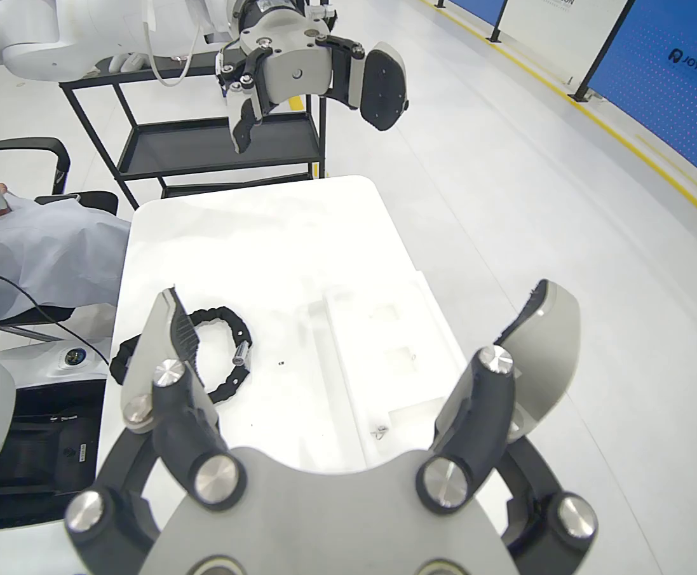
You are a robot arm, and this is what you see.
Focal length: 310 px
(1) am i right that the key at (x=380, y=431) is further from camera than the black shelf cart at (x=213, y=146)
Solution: No.
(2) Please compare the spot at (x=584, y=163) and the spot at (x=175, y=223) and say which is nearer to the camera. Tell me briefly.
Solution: The closer one is the spot at (x=175, y=223).
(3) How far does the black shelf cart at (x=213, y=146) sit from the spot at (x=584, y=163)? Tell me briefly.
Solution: Close to 2374 mm.
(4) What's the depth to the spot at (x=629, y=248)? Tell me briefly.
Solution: That's 1599 mm.
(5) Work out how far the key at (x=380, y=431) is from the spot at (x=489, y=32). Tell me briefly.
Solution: approx 4526 mm
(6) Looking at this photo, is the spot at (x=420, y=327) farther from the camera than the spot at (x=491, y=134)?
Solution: No.
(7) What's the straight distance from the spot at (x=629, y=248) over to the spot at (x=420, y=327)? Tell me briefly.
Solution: About 1793 mm.
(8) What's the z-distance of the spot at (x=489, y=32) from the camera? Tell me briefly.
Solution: The spot at (x=489, y=32) sits about 3240 mm away.
